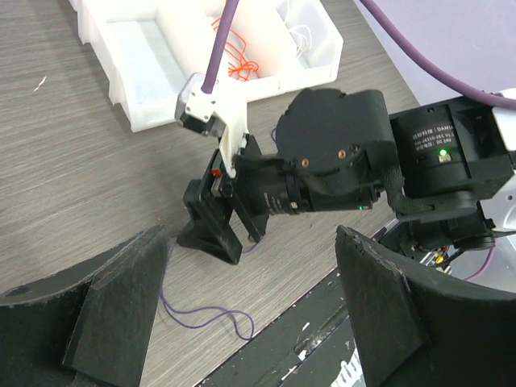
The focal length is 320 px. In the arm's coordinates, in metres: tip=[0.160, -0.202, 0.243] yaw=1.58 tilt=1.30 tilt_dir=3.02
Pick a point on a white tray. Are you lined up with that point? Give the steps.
White tray: at (131, 34)
Spot straight below the gripper: (162, 287)
Error right in the image: about -0.078 m
Error up in the image: about 0.326 m
Image right, in the arm's axes = (cos(yaw), sin(yaw)) = (cos(1.58), sin(1.58)) = (-0.009, 1.000)
Image up, in the arm's axes = (-sin(yaw), cos(yaw)) = (-1.000, -0.009)
Move = error right * image right + error up * image up = -0.078 * (-0.009, 1.000) + 0.326 * (-1.000, -0.009) = (-0.325, -0.081) m
Target = tip + move = (0.160, -0.202) + (-0.325, -0.081) = (-0.165, -0.283) m
Length of the move = sqrt((-0.325)^2 + (-0.081)^2) = 0.335 m
Lined up (within 0.02 m)? 0.335 >= 0.02, so no
